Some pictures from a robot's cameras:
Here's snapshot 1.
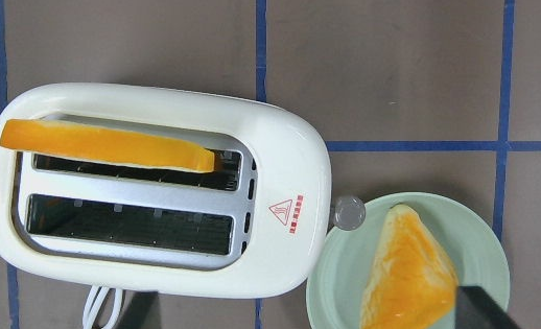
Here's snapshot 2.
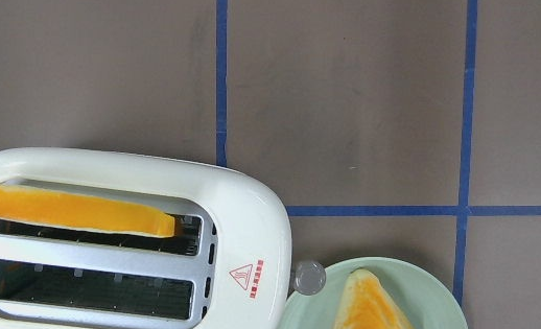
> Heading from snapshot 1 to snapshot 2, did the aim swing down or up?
up
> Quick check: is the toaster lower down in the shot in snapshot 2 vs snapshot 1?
yes
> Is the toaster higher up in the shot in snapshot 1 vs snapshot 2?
yes
